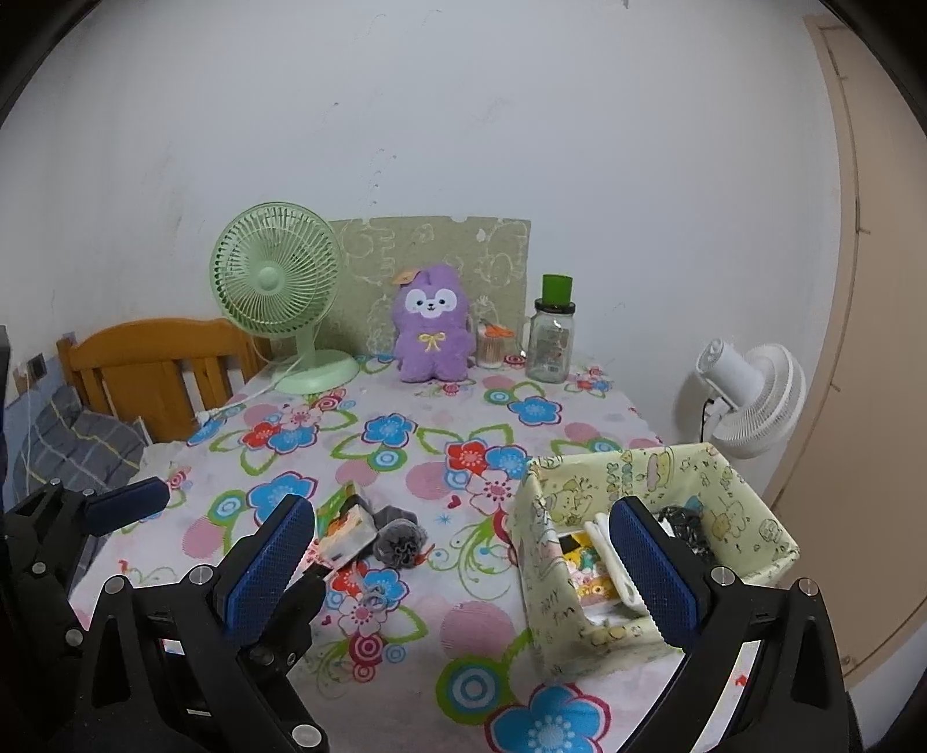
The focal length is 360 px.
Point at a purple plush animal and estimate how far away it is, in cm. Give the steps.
Location: (435, 343)
Edges: (394, 323), (466, 322)
Size in pixels = √((466 - 394)² + (323 - 322)²) = 72 px
True size ≈ 12.6 cm
Distance = focal length · true size / size in pixels = 360 · 12.6 / 72 = 63.0 cm
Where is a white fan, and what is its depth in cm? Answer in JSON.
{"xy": [761, 385], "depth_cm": 57.2}
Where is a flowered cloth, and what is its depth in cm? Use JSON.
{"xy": [420, 657], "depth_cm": 20.9}
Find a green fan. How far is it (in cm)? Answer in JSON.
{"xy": [275, 267], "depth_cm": 43.0}
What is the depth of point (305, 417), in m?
0.503
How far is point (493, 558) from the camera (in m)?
0.296
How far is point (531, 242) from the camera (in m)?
0.642
